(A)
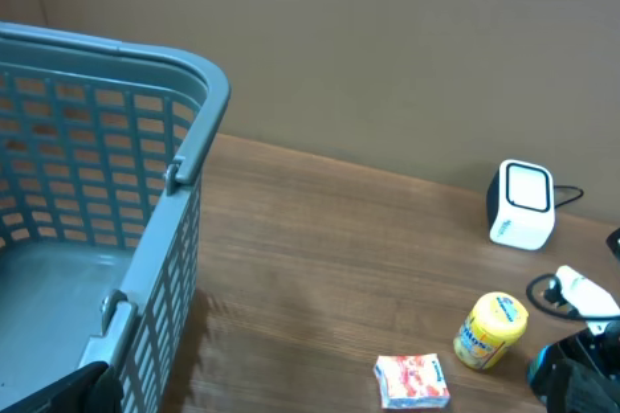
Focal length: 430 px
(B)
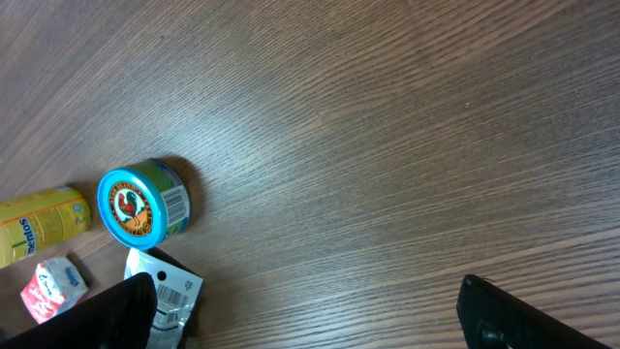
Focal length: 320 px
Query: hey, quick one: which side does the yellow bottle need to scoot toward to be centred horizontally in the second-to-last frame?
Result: left
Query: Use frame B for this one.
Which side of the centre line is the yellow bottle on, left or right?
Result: left
